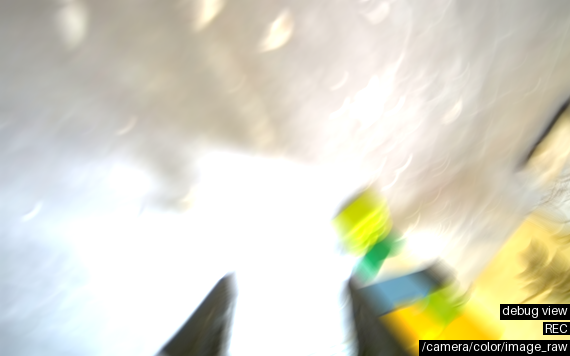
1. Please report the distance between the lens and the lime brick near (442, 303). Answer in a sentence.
From the look of it, the lime brick near (442, 303) is 15.1 cm from the camera.
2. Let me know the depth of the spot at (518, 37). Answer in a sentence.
In camera coordinates, the spot at (518, 37) has a depth of 16.5 cm.
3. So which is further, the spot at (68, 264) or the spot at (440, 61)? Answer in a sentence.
When the spot at (68, 264) and the spot at (440, 61) are compared by camera distance, the farther is the spot at (440, 61).
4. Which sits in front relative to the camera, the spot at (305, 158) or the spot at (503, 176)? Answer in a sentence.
Depth-wise, of the spot at (305, 158) and the spot at (503, 176), the nearer is the spot at (305, 158).
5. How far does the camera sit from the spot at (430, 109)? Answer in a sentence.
From the viewpoint of this photo, the spot at (430, 109) is 15.6 cm away.
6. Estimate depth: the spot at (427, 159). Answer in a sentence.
Seen from the camera, the spot at (427, 159) lies at a depth of 18.4 cm.
